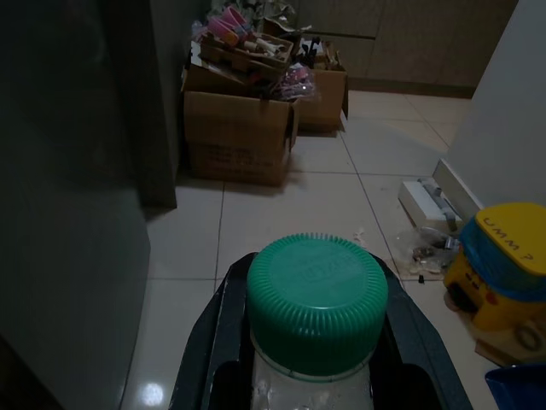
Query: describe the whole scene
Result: A dim indoor space with a pale tiled floor, seen past a ribbed green cap in the foreground. Cardboard boxes piled with mixed items sit further back on the left, near wood-look panels. On the right there's a yellow and blue container by the wall, with a white box and some clear plastic near it.
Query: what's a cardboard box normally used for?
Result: Storing or shipping things.
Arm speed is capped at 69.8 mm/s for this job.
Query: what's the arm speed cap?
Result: The arm speed is capped at 69.8 mm/s.
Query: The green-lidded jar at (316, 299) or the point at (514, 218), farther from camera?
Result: the point at (514, 218)
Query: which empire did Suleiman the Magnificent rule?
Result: He ruled the Ottoman Empire.
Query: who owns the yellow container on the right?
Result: I can't tell who owns it from the photo.
